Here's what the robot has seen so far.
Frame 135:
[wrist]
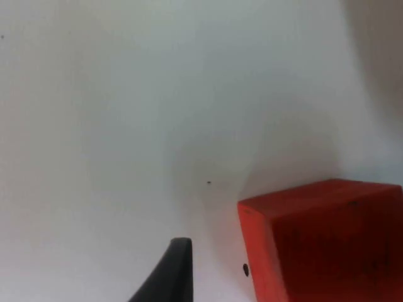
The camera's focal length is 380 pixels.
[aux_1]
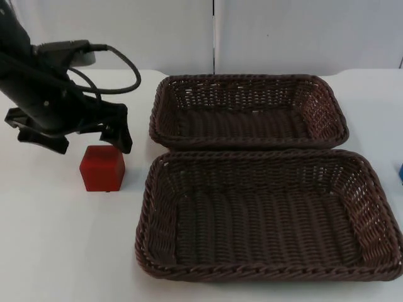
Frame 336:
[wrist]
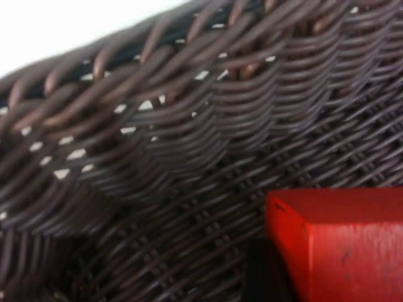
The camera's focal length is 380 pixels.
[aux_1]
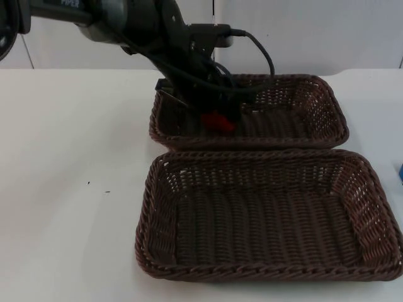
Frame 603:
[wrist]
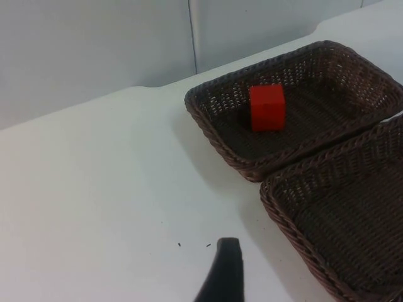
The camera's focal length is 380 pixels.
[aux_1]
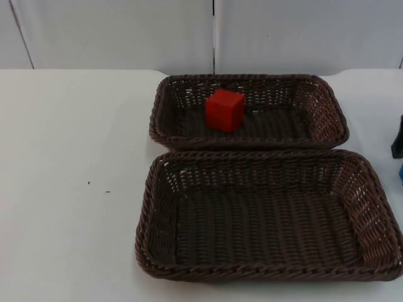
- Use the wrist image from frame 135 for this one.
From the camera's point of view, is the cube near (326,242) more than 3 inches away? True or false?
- True
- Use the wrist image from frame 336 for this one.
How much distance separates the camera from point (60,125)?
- About 3.6 inches
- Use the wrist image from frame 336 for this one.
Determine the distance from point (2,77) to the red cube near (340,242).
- About 3.2 inches
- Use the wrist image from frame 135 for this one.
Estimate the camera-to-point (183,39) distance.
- About 6.9 inches
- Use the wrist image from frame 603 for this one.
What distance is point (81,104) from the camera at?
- About 27.6 inches
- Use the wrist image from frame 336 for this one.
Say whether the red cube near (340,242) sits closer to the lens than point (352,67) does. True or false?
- True
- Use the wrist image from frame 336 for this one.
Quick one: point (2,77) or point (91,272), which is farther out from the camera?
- Point (91,272)
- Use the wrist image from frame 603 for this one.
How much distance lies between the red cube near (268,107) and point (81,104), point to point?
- About 13.5 inches
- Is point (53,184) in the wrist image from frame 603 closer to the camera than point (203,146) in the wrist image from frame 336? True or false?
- False
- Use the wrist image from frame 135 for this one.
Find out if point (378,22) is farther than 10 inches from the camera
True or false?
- False
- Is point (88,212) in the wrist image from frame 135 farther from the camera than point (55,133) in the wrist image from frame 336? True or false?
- True
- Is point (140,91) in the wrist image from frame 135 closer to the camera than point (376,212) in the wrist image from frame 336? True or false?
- False
